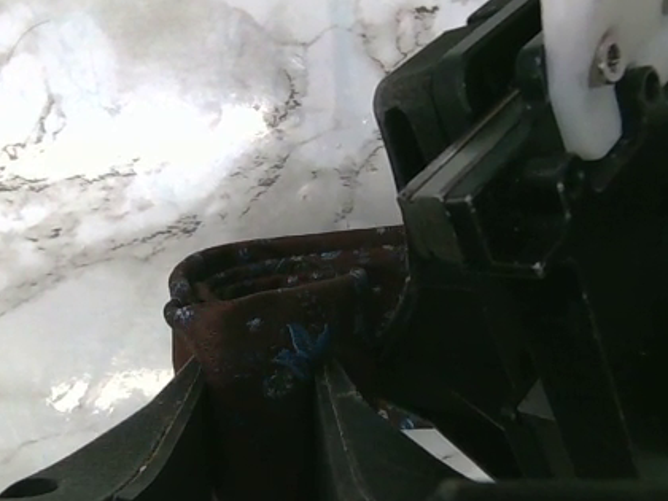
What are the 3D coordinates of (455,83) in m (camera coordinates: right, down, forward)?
(0.015, -0.021, 0.082)

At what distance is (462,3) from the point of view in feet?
0.66

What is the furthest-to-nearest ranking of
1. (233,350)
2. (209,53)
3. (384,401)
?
(209,53)
(384,401)
(233,350)

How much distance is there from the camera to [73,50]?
19.8cm

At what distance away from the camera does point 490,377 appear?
0.14 metres

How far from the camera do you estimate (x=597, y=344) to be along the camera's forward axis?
2.94 inches

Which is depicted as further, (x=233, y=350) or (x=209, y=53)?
(x=209, y=53)

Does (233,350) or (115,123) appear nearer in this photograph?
(233,350)

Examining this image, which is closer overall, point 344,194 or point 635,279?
point 635,279

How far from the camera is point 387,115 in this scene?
91 millimetres

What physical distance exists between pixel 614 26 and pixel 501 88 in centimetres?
1.6

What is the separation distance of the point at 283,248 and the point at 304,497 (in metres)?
0.08

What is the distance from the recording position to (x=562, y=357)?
80mm

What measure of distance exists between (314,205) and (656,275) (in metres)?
0.14

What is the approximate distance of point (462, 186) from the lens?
0.220 ft

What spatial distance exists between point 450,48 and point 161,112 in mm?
134

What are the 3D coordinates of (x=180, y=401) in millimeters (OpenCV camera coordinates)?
(-27, 27, 108)

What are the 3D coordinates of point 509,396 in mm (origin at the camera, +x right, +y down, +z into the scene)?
(37, 31, 131)

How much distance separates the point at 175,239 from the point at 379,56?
0.09 meters

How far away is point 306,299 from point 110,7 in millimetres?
129

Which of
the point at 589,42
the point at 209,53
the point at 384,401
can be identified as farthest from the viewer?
the point at 209,53

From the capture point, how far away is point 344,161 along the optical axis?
205mm

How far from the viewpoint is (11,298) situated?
20.6cm
